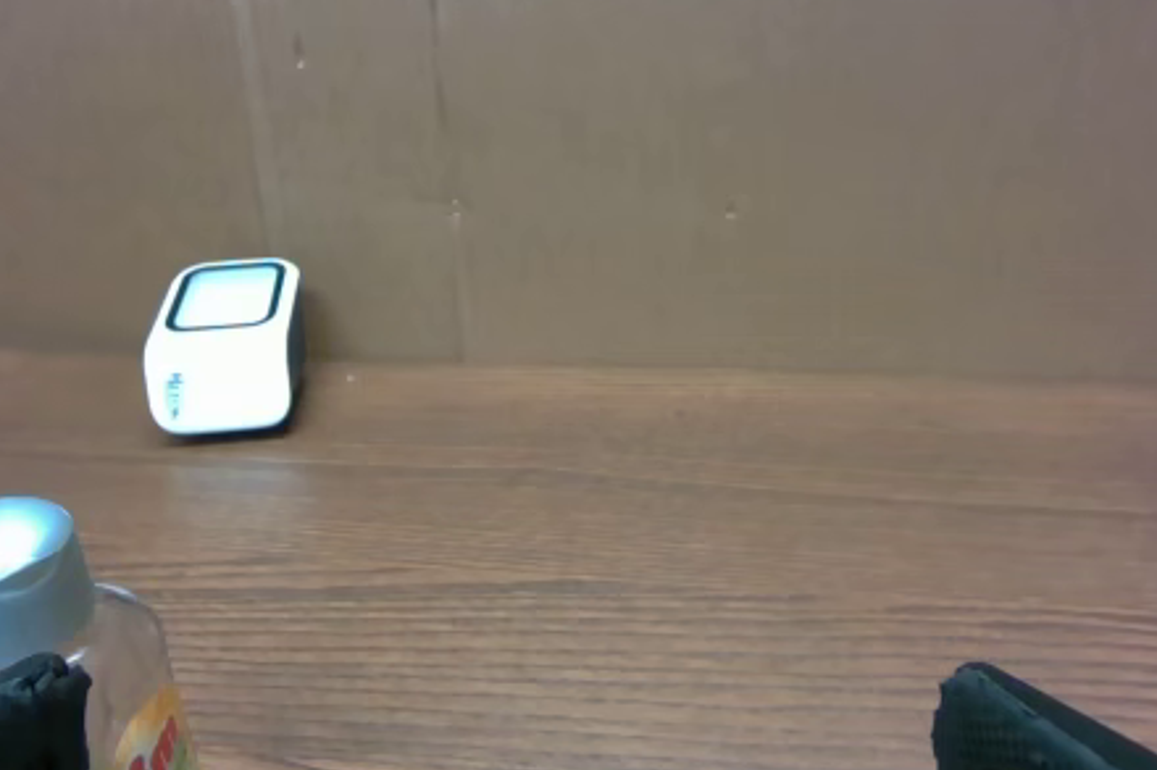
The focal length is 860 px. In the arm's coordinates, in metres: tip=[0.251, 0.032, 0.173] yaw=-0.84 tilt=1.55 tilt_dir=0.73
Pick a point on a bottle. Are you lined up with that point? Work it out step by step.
Bottle: pixel (6, 600)
Where the gripper would land if lowered straight down: below the picture
Error right in the picture: about -0.105 m
Error up in the picture: about 0.060 m
Picture right, in the arm's axes = (cos(yaw), sin(yaw)) = (cos(-0.84), sin(-0.84)) = (0.667, -0.745)
Picture up, in the arm's axes = (-sin(yaw), cos(yaw)) = (0.745, 0.667)
Move = error right * picture right + error up * picture up = -0.105 * (0.667, -0.745) + 0.060 * (0.745, 0.667) = (-0.025, 0.118) m
Goal = tip + move = (0.251, 0.032) + (-0.025, 0.118) = (0.226, 0.150) m
Length of the move = sqrt((-0.025)^2 + 0.118^2) = 0.121 m
Lined up (within 0.02 m)? 0.121 >= 0.02, so no
